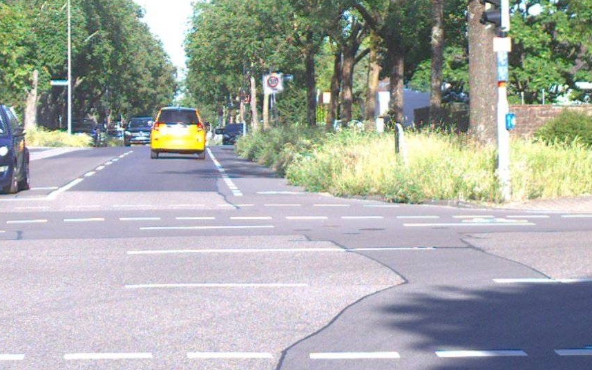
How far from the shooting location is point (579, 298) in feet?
56.9

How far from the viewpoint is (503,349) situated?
13.9 meters

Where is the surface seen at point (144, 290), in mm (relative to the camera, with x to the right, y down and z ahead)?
(-1184, 815, 18483)

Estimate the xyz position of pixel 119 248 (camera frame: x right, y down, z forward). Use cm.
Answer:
(-173, 62, 2310)

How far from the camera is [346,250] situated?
2284 centimetres

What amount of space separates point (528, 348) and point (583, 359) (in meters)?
0.58

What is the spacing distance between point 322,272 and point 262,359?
667cm

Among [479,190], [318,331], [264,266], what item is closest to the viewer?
[318,331]

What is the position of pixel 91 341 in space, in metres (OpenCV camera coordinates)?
(-1.23, 0.94, 14.22)

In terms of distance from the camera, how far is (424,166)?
3506 centimetres

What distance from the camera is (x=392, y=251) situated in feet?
74.1

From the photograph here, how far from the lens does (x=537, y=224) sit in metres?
27.1

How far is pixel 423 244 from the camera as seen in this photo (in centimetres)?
2344

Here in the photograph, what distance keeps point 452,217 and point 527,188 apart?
440 centimetres

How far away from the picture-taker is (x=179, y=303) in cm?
1688

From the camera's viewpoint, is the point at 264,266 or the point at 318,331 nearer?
the point at 318,331

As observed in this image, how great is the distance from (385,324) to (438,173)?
18.8 meters

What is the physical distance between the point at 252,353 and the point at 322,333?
1.09 m

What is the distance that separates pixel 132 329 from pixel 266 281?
4.17m

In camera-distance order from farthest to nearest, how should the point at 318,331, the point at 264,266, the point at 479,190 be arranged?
1. the point at 479,190
2. the point at 264,266
3. the point at 318,331

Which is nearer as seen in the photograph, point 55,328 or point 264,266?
point 55,328

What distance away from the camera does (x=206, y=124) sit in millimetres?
70982
